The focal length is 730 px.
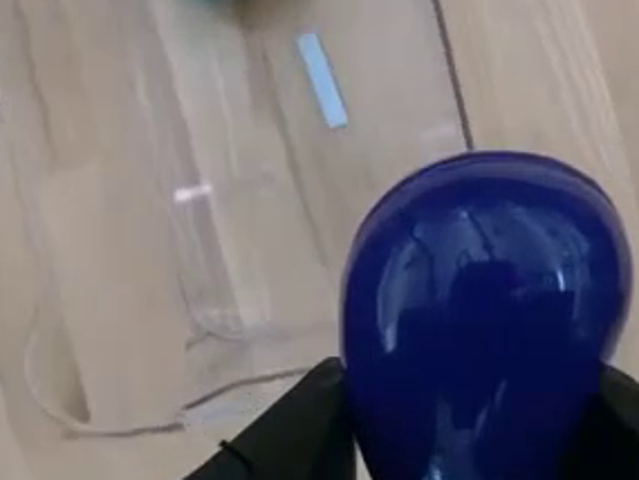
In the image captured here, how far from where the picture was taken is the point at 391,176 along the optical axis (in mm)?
325

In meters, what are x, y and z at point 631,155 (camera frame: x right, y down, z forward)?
(0.131, -0.035, 0.296)

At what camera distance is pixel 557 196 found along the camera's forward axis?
0.084 metres

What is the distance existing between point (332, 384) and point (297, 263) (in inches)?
9.82

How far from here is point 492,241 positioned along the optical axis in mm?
81

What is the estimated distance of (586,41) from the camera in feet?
0.981

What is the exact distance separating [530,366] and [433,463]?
17mm

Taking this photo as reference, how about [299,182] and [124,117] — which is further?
[124,117]

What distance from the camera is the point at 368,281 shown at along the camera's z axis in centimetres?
8.7

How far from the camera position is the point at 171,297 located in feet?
1.176

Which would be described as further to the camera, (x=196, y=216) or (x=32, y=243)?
(x=32, y=243)

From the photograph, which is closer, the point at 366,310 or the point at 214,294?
the point at 366,310

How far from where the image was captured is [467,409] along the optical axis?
8.2 centimetres

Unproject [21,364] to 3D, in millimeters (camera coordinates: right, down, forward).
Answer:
(-151, 64, 384)

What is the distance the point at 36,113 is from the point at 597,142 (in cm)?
26.8

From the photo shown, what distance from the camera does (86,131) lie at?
0.367 metres

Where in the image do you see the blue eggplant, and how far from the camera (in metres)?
(489,330), 0.080 metres

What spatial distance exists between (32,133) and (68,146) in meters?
0.021
